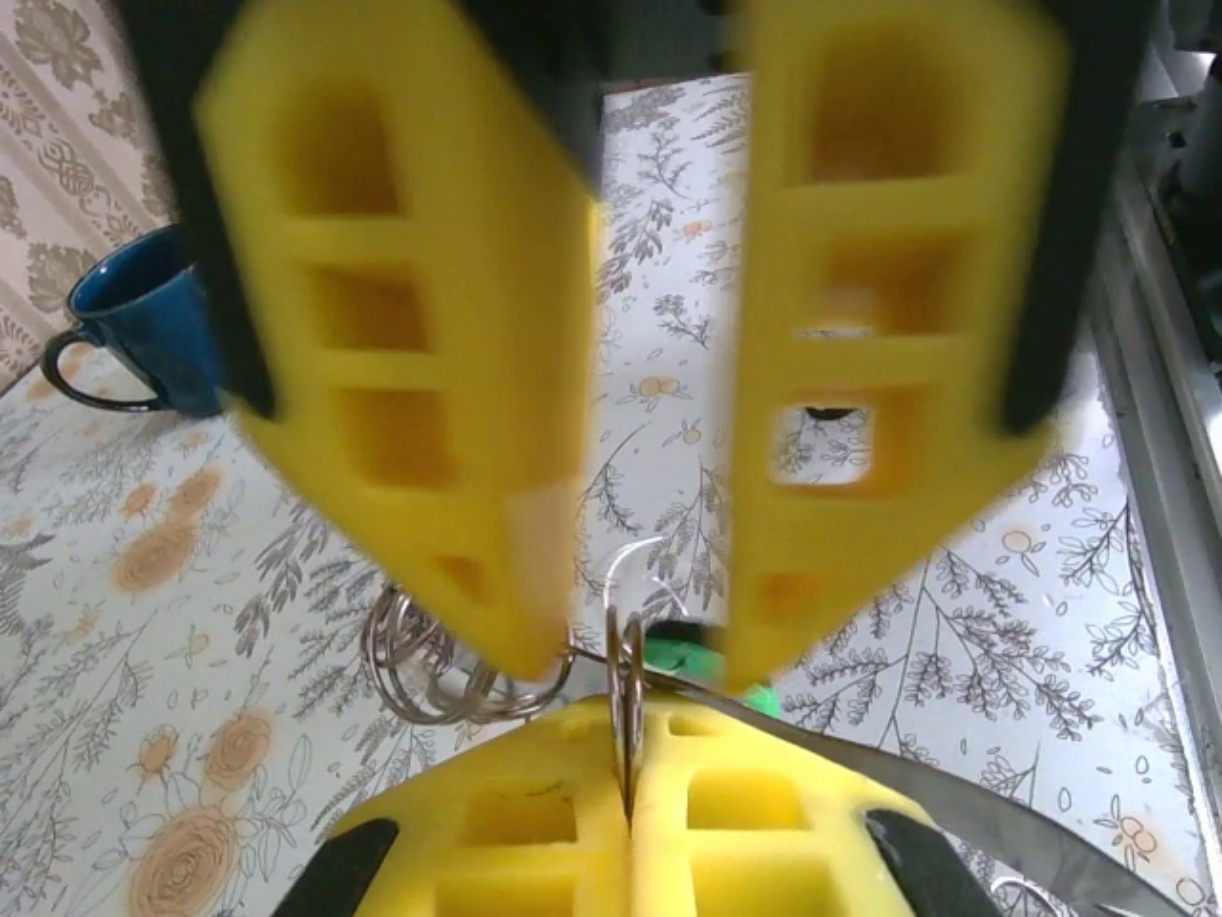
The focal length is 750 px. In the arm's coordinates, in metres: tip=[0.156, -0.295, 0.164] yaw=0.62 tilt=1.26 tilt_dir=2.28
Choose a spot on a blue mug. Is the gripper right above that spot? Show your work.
Blue mug: at (138, 306)
Spot straight below the gripper: (631, 731)
Offset right in the image ~ -0.276 m
Offset up in the image ~ 0.289 m
Image right, in the arm's axes = (cos(yaw), sin(yaw)) = (cos(0.62), sin(0.62)) = (0.814, 0.581)
Image up, in the arm's axes = (-sin(yaw), cos(yaw)) = (-0.581, 0.814)
Move = offset right * image right + offset up * image up = -0.276 * (0.814, 0.581) + 0.289 * (-0.581, 0.814) = (-0.393, 0.075) m
Target = tip + move = (0.156, -0.295) + (-0.393, 0.075) = (-0.237, -0.220) m
Distance to move = sqrt((-0.393)**2 + 0.075**2) = 0.400 m
Lined up (within 0.02 m)? 0.400 >= 0.02, so no
